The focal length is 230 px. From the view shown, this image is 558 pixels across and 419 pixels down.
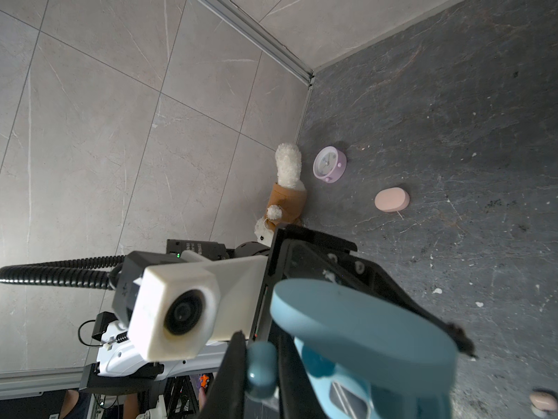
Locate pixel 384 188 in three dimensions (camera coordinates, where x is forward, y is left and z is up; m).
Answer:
(0.517, -0.223, 0.041)

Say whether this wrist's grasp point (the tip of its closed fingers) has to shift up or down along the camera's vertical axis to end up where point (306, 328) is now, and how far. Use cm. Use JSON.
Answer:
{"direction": "up", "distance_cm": 1.8}

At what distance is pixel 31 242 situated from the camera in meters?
0.502

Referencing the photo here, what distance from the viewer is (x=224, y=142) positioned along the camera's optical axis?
0.738m

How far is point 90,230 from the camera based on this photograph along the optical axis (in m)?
0.564

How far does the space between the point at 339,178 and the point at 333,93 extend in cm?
26.7

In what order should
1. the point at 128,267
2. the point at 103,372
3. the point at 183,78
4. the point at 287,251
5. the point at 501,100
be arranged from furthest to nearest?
1. the point at 183,78
2. the point at 501,100
3. the point at 103,372
4. the point at 287,251
5. the point at 128,267

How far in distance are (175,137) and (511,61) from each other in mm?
712

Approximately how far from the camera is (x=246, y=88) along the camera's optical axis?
0.758 m

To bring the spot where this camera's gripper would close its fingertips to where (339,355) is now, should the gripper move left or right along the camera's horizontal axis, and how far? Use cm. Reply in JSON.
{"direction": "right", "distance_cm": 2.4}

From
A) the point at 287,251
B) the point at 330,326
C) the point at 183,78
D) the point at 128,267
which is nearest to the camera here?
the point at 330,326

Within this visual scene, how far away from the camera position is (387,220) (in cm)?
49.4

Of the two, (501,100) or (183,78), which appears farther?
(183,78)

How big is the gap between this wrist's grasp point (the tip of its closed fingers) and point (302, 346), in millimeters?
18

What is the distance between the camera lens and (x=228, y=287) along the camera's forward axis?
0.127m

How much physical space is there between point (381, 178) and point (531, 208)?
22.7 centimetres

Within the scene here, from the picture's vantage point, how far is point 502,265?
352 millimetres

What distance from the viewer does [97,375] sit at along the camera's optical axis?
315mm

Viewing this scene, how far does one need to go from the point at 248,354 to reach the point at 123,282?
70mm

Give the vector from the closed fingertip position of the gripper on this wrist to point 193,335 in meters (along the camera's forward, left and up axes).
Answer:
(0.007, 0.030, -0.001)

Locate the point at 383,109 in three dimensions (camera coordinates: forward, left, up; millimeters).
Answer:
(567, -241, 219)

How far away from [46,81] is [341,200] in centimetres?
72.3

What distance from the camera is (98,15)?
1.720 ft

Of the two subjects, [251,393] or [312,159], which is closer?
[251,393]

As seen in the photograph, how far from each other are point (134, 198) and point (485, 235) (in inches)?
29.34

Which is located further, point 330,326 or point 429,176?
point 429,176

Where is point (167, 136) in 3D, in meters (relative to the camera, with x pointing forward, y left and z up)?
(0.640, 0.317, 0.192)
